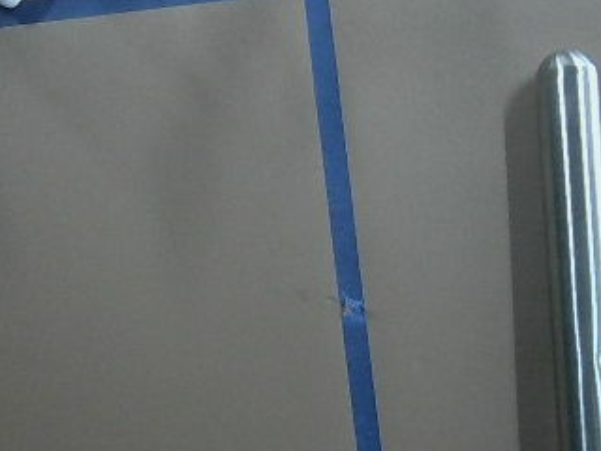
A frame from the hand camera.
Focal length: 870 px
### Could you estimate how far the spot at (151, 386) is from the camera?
35.6 cm, roughly.

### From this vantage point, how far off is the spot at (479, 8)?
34.6 cm or so.

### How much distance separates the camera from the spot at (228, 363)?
35.4 cm.

